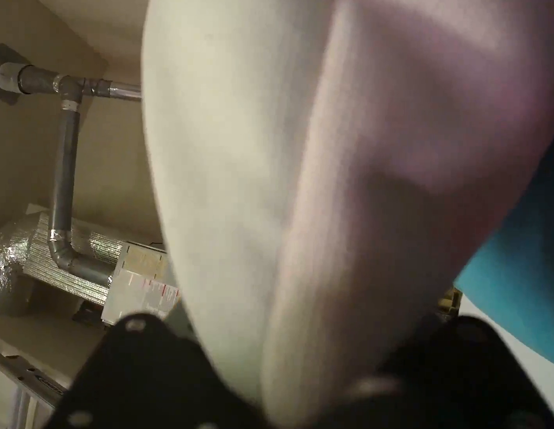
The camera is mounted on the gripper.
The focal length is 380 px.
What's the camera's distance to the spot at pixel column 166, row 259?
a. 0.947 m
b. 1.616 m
b
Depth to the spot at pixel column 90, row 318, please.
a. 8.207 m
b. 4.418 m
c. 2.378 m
c
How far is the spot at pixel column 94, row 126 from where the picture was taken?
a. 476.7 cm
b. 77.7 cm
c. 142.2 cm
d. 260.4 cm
d
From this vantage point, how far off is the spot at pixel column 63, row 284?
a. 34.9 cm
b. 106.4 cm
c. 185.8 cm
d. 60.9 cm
c
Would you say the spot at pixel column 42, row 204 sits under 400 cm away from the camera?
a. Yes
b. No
a
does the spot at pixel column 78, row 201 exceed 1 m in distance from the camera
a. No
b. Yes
b
